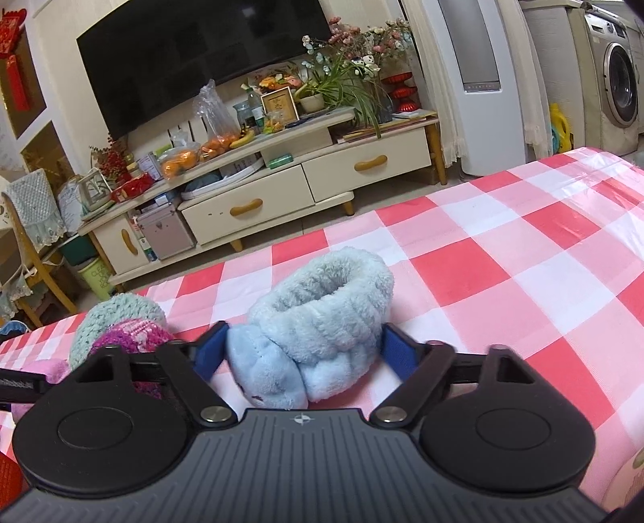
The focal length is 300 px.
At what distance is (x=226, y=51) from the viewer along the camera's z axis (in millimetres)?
1063

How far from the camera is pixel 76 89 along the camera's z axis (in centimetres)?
105.8

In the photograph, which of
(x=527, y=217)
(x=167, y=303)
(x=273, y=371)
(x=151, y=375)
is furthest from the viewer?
(x=167, y=303)

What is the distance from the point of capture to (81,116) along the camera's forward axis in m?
1.142

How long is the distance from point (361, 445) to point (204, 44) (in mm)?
1464

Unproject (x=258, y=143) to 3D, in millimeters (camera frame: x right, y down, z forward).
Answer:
(-188, -428, 1071)

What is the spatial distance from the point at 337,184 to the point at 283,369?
3.661 feet

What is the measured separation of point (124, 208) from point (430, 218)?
1.281m

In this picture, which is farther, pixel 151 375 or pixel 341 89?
pixel 341 89

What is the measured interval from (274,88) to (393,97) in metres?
0.534

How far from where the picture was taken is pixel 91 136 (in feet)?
3.973

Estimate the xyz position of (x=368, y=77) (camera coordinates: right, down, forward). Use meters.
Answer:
(0.244, -0.723, 1.041)

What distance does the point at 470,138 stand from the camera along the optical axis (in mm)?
1019

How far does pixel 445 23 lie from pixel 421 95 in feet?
1.377

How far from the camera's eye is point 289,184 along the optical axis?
114.7 cm

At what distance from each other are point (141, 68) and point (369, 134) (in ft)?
3.609

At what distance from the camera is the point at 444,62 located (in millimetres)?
885

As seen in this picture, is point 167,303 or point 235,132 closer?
point 167,303

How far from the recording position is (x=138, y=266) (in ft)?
4.267

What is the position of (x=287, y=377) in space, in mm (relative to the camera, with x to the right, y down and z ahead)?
(-8, 45, 106)

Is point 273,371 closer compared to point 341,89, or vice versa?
point 273,371

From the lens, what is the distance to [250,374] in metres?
0.105

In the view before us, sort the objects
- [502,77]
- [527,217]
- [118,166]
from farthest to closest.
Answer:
[118,166], [502,77], [527,217]
